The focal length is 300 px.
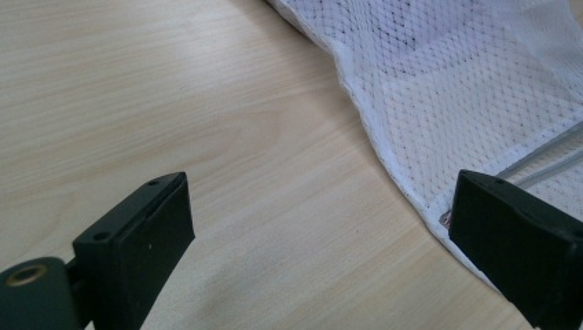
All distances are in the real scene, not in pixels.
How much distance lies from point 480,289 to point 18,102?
0.931ft

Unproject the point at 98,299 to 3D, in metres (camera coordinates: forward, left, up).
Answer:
(0.061, 0.040, -0.027)

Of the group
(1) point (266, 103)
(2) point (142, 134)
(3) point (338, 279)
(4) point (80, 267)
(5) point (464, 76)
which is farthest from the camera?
(5) point (464, 76)

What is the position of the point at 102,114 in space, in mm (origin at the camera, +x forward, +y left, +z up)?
(180, 115, 31)

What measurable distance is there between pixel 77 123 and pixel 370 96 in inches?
7.12

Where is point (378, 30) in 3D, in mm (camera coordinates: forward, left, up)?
(229, -67, 103)

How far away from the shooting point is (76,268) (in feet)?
0.20

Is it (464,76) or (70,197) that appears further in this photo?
(464,76)

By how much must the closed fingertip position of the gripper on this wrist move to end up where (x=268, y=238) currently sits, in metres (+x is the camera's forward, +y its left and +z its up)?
(0.043, 0.022, -0.031)

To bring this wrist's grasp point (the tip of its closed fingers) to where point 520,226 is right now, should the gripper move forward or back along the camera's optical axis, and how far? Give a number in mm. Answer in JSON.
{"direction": "back", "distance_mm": 42}

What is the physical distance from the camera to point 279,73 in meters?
0.22

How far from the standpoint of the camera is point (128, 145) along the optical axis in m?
0.17

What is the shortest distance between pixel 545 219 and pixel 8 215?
0.21 m

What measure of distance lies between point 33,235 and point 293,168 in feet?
0.44

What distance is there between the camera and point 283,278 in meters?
0.15

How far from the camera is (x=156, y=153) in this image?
0.17m

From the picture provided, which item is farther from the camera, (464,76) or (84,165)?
(464,76)

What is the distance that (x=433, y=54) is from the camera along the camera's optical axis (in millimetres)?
236

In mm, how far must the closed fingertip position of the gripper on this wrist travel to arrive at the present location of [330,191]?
64

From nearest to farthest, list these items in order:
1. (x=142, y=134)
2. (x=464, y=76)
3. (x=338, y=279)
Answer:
1. (x=338, y=279)
2. (x=142, y=134)
3. (x=464, y=76)

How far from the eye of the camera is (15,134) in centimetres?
16.6

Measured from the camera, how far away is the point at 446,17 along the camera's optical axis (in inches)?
9.42

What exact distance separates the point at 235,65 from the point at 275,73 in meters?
0.03

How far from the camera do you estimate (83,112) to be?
0.589 ft

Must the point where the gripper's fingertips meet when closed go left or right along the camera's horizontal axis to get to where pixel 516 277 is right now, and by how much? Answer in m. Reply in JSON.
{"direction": "right", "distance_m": 0.046}

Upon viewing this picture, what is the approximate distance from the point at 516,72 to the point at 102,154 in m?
0.30

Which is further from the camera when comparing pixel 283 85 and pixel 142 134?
pixel 283 85
